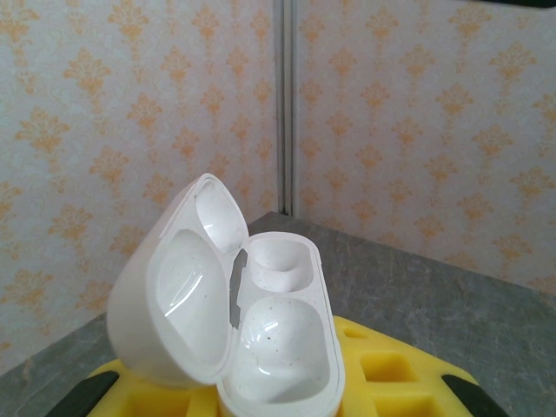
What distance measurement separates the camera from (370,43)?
629 mm

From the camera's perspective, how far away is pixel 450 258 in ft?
2.254

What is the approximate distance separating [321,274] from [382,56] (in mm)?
645

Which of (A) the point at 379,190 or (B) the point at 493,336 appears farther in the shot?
(A) the point at 379,190

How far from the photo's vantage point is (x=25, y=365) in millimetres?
444

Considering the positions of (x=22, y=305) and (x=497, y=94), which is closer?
(x=22, y=305)

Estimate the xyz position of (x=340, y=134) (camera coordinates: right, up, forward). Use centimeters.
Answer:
(14.2, 16.1, 73.2)

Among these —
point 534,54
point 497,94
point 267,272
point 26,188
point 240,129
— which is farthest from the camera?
point 240,129

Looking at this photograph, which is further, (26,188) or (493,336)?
(493,336)

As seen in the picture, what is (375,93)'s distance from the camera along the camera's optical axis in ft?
2.154

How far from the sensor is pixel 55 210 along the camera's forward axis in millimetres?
441

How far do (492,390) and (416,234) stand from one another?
354mm

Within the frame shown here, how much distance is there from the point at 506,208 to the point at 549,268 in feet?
0.410

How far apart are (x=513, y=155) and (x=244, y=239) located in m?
0.626

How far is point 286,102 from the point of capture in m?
0.754

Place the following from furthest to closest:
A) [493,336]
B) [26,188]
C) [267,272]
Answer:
1. [493,336]
2. [26,188]
3. [267,272]

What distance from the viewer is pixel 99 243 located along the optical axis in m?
0.501

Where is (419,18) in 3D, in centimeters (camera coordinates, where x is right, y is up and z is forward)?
(24.4, 32.0, 56.9)

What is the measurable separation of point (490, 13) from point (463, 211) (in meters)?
0.328

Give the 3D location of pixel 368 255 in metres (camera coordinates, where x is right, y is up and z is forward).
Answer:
(0.184, -0.090, 0.660)

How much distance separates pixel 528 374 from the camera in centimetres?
41.6

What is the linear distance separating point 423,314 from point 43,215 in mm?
548

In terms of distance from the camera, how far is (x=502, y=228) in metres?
0.610
